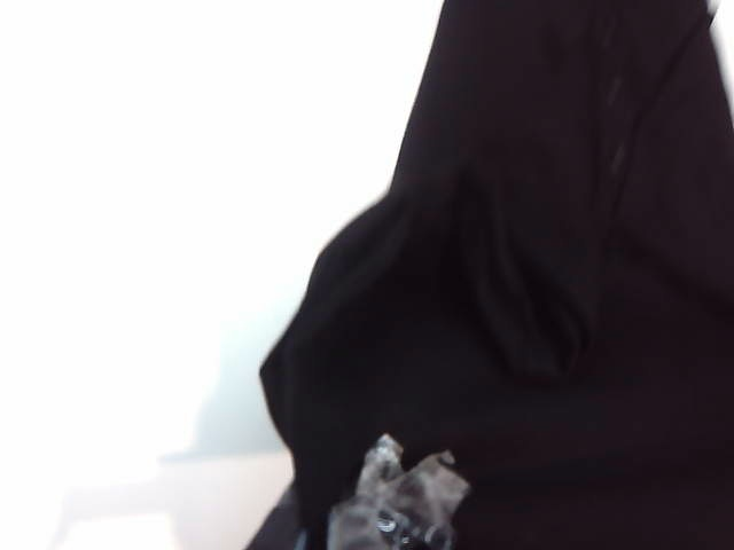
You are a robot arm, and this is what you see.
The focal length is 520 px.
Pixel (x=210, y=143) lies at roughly 25.4 centimeters from the camera.
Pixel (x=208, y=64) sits 25.8 centimeters from the camera.
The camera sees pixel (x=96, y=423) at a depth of 22.2 centimeters.
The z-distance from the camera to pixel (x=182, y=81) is 25.3 centimeters.
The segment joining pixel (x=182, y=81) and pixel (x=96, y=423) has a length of 16.1 centimeters.
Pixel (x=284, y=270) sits 25.8 centimeters from the camera.
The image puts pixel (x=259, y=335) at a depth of 25.1 centimeters.
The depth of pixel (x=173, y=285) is 24.0 centimeters.
